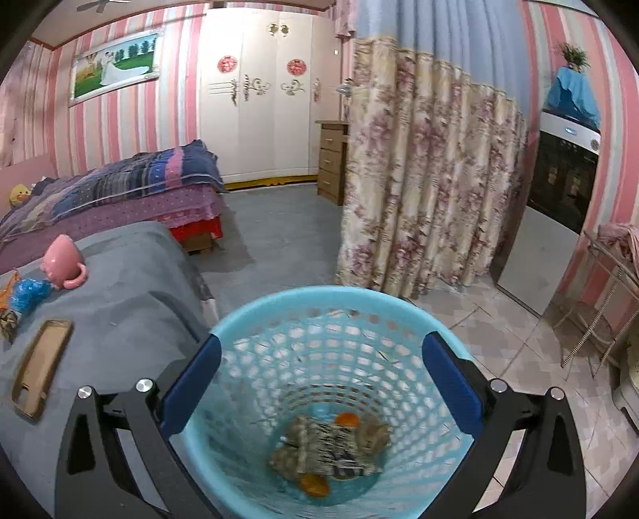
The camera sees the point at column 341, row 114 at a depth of 2536 millimeters.
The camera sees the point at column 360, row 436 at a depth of 281 millimeters.
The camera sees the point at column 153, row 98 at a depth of 1917 millimeters.
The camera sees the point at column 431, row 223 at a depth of 812 millimeters.
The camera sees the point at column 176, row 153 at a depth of 1340 millimeters.
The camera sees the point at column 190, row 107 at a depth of 2220 millimeters.
